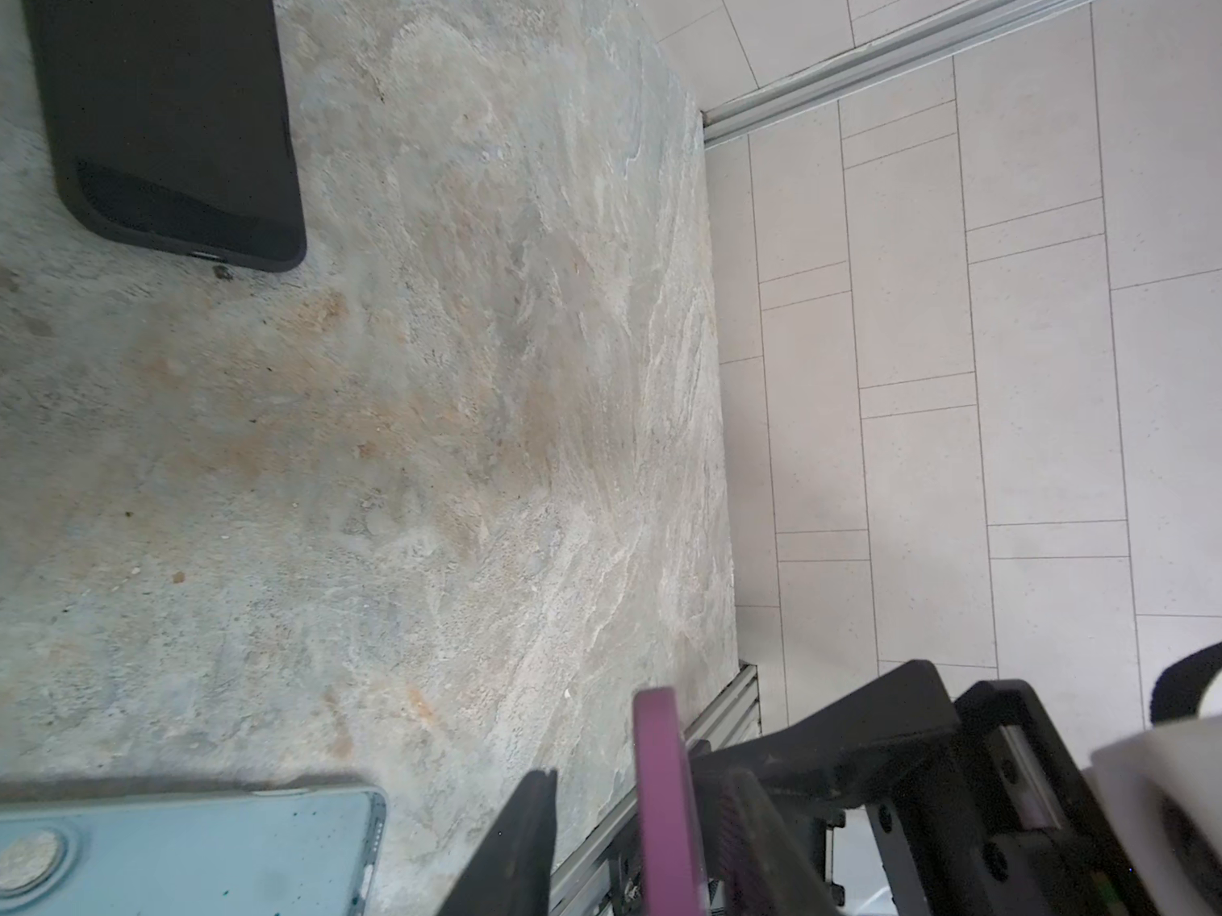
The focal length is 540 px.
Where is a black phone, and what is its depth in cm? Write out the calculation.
Location: (152, 47)
Opposite edges: (48, 135), (286, 101)
Size in pixels = √((286 - 48)² + (135 - 101)²) = 240 px
Actual size ≈ 8.3 cm
Depth = focal length × actual size / size in pixels = 540 × 8.3 / 240 = 18.7 cm
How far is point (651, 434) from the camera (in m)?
0.530
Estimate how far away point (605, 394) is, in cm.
45.6
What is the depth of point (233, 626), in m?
0.203
